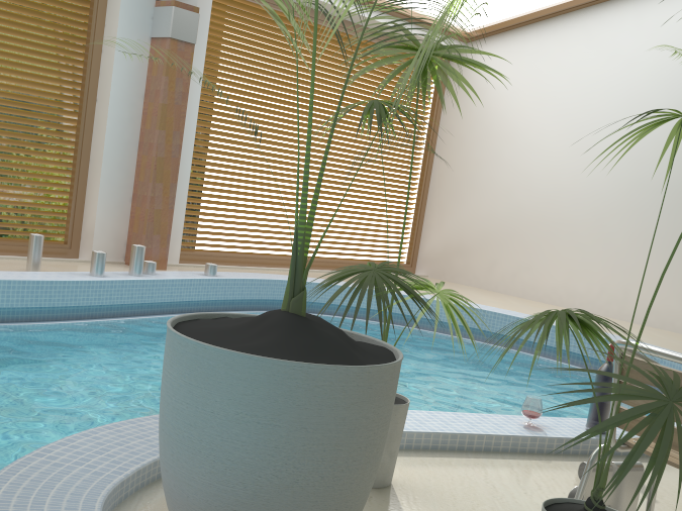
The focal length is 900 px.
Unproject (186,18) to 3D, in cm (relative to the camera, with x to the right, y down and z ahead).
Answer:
(-146, -223, 850)

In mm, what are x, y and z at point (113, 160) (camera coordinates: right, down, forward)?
(-2165, -908, 8510)

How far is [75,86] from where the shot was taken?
341 inches

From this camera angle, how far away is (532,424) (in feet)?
14.1

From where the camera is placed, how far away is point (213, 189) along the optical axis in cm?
1004

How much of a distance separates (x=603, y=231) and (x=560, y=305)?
1039 mm

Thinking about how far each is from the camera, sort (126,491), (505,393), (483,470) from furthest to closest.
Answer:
(505,393), (483,470), (126,491)

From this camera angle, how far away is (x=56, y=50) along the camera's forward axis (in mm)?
8440

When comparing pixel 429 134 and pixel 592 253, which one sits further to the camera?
pixel 429 134

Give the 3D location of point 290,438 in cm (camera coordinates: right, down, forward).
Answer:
(-12, 45, 218)

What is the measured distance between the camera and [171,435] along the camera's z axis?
231 cm

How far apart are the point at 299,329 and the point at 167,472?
52 centimetres

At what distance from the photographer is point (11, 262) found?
7.73 metres

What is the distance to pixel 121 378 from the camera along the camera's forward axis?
5.34 metres

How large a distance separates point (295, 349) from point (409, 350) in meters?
5.62

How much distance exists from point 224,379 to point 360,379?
1.11ft

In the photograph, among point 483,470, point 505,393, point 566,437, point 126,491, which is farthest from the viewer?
point 505,393

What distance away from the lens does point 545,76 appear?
11.4m

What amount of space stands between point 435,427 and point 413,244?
858 centimetres

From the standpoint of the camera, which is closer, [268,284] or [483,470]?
[483,470]

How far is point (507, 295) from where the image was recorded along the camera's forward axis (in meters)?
11.5

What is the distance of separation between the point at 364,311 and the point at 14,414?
5.31 metres

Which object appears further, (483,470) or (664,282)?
(664,282)
